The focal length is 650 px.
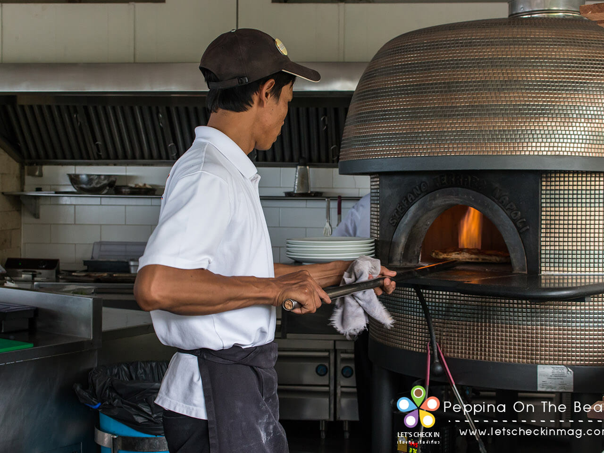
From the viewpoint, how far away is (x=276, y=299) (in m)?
1.39

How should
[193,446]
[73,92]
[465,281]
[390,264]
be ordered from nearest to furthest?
[193,446] → [465,281] → [390,264] → [73,92]

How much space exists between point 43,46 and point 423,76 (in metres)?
3.14

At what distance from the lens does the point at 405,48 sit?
8.22 ft

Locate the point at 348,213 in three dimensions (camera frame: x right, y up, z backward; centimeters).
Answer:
(29, 8, -405)

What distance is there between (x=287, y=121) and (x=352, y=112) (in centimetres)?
200

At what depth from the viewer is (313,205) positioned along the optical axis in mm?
4859

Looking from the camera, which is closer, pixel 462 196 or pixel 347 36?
pixel 462 196

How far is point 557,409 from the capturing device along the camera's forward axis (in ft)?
10.4

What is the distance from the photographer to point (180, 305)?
4.11ft

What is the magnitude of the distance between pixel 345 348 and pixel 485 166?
2022 mm

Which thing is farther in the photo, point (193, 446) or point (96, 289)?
point (96, 289)

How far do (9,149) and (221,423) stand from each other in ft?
13.4

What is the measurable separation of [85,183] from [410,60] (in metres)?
2.97

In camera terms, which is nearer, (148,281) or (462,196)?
(148,281)

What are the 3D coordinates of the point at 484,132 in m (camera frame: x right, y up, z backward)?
(0.63, 0.33, -2.24)

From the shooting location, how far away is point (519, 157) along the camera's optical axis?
2.19m

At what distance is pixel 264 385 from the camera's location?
1506 mm

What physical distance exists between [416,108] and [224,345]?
1.32 metres

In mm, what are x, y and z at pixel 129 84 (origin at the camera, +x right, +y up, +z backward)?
(-1090, 894, -4115)

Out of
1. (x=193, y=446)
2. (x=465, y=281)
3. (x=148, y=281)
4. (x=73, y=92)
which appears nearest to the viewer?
(x=148, y=281)

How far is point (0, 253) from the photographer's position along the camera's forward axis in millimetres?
4788

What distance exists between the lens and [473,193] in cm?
238
